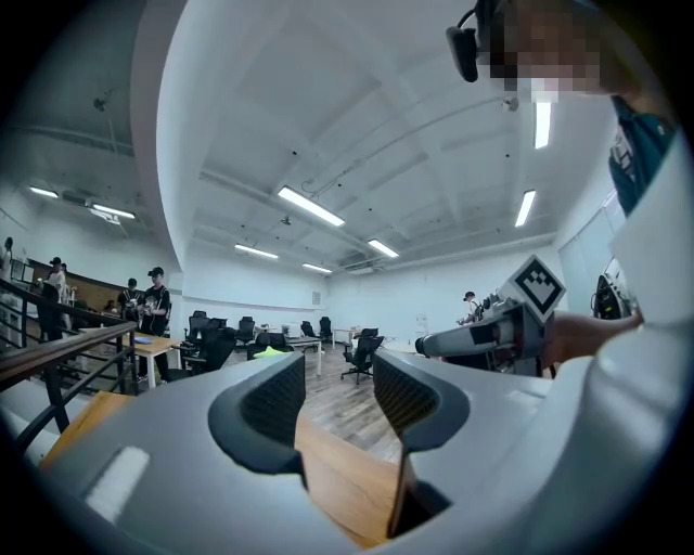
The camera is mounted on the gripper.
1. Is it the point at (226, 330) or the point at (383, 424) that's farther from the camera? Answer in a sentence.
When the point at (226, 330) and the point at (383, 424) are compared by camera distance, the farther is the point at (226, 330).
2. What distance separates the point at (194, 258) from the camera (m)? Answer in a sentence.
The camera sees the point at (194, 258) at a depth of 3.93 m.
3. Check if the point at (245, 321) is closer to camera than the point at (420, 158).
No.
4. Distance of the point at (373, 258) from the lens (m)? Answer in a sentence.
In this image, the depth of the point at (373, 258) is roughly 5.59 m.
